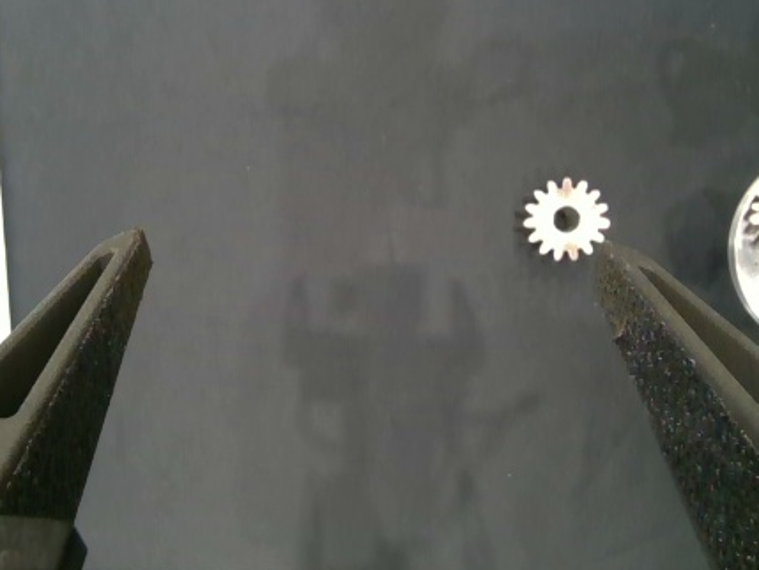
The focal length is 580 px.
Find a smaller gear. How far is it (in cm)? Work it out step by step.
Pixel: (568, 222)
Edges: (539, 249), (592, 189)
Apparent size = sqrt((592 - 539)^2 + (249 - 189)^2) = 80 px
Actual size ≈ 4.9 cm
Depth = focal length * actual size / apparent size = 580 * 4.9 / 80 = 35.5 cm
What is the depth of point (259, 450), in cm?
40.0
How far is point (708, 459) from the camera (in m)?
0.086
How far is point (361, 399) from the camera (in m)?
0.392
